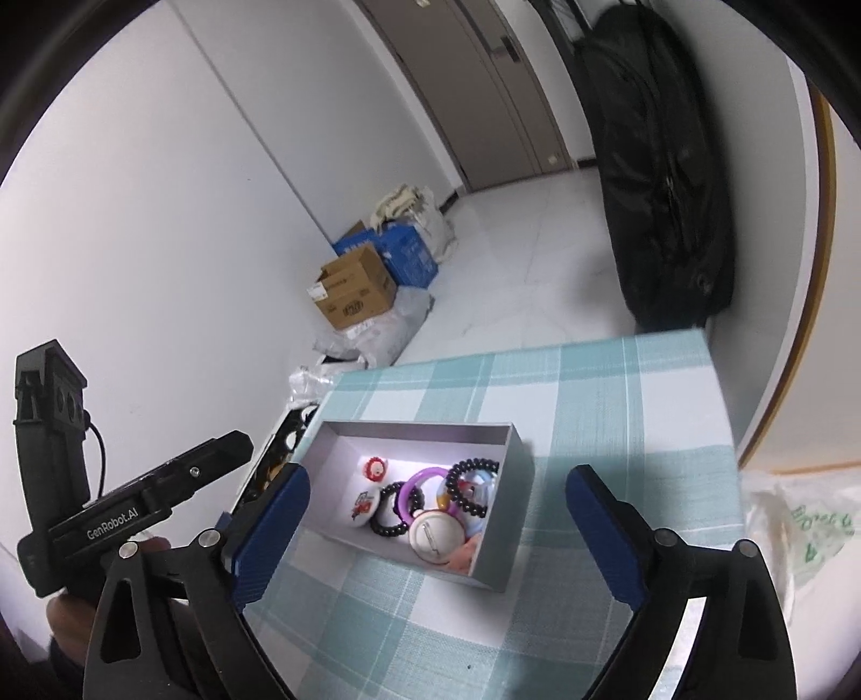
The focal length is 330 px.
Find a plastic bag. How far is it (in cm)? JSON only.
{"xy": [378, 338], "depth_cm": 112.8}
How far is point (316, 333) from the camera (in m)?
1.271
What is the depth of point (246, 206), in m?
0.966
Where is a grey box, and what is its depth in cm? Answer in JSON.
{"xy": [342, 446], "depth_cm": 30.5}
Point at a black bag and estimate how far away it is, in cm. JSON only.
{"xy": [694, 244], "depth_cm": 26.3}
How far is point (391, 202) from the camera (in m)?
1.336
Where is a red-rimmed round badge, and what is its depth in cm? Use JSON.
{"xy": [375, 467], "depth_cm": 28.8}
